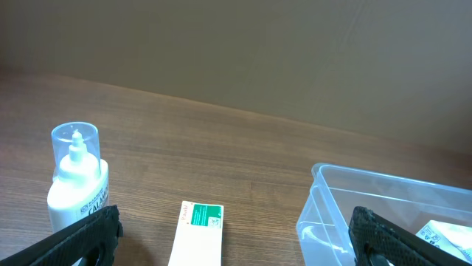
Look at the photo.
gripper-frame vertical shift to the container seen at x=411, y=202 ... down by 0.150 m
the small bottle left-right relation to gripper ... left
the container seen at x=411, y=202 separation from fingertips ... 0.330 m
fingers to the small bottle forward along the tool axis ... 0.075 m
